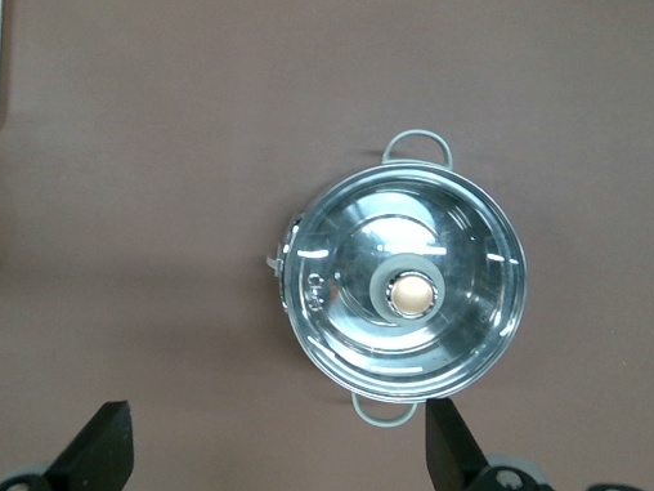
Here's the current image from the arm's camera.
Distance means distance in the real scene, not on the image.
spatial distance the spot at column 314, row 304 to the spot at column 421, row 99 = 30 centimetres
depth of the spot at column 309, row 465 = 66 centimetres
foreground pick, the spot at column 314, row 304 vs the spot at column 316, row 8 = the spot at column 314, row 304
lens-to-spot at column 398, row 308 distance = 45 centimetres
the spot at column 570, row 339 distance from lens = 64 centimetres
